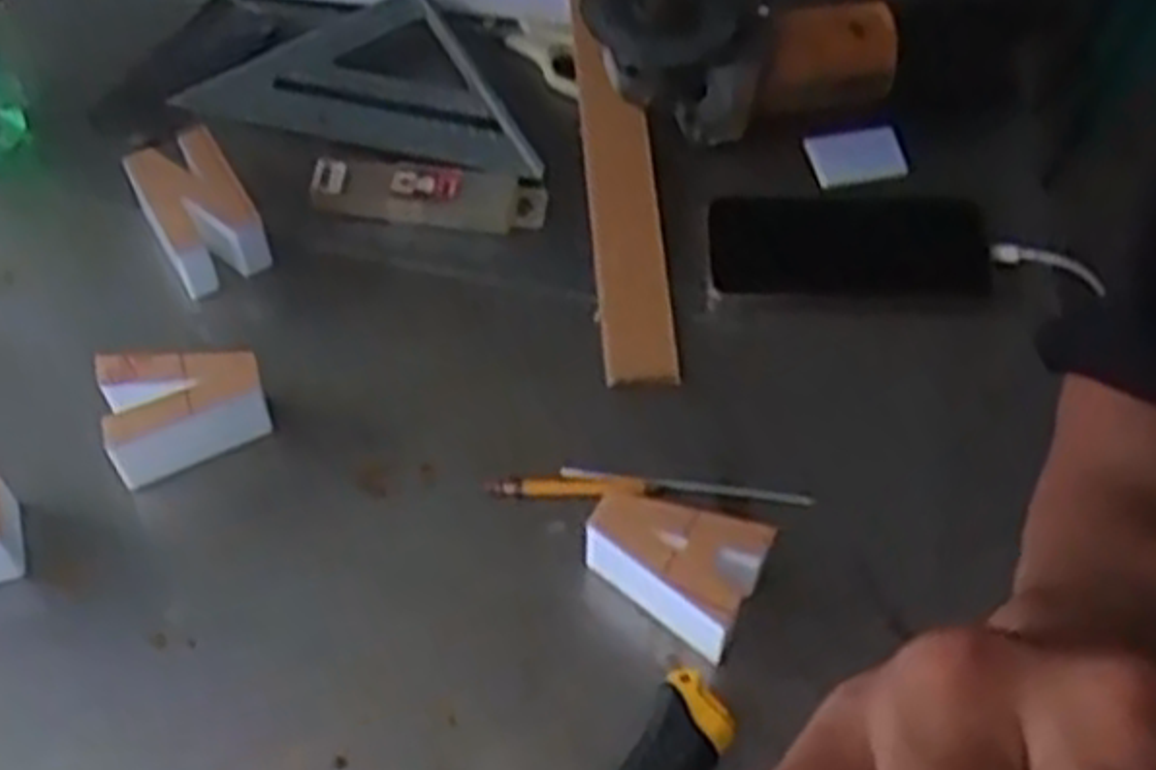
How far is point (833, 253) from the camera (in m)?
0.770
